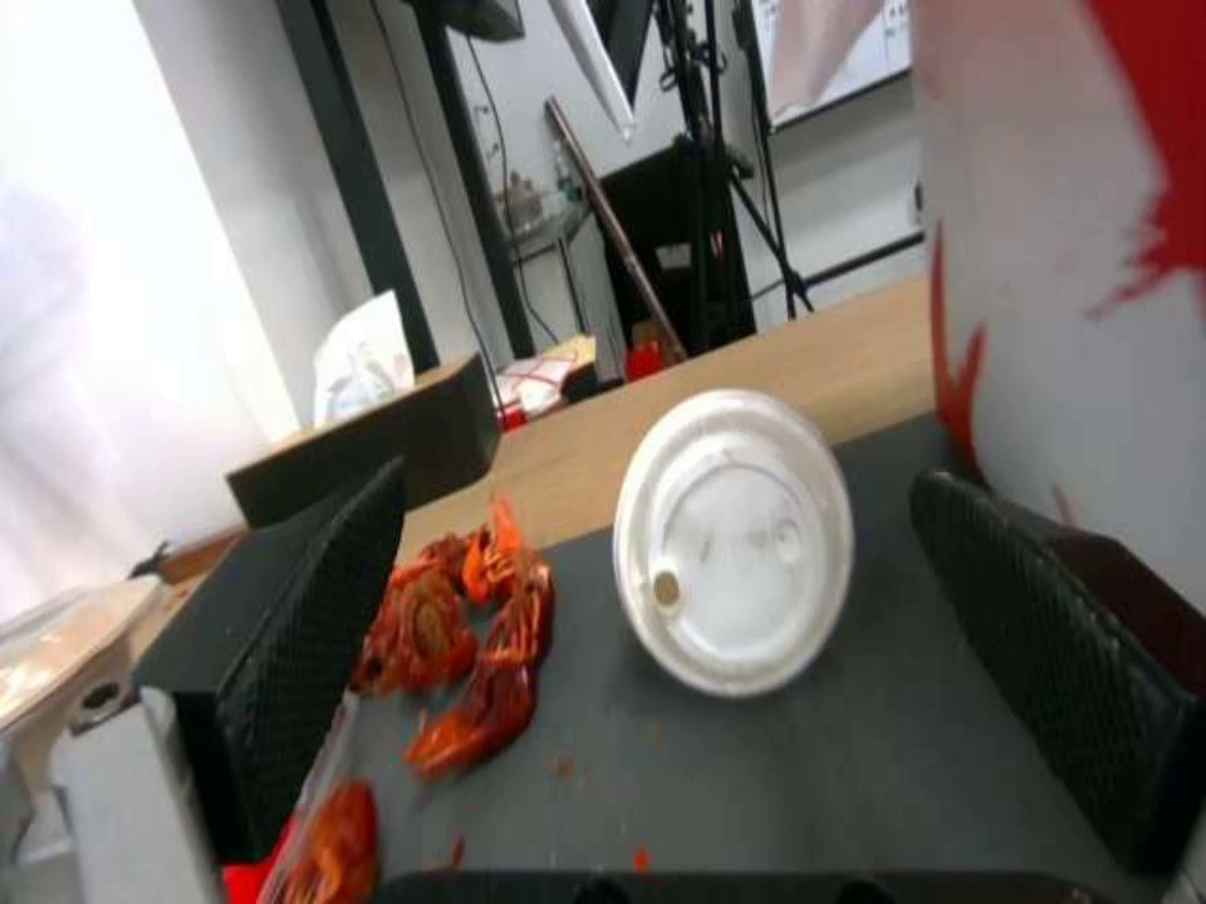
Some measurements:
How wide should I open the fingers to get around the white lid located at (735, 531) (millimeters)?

89 mm

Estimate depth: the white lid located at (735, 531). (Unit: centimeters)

23 cm

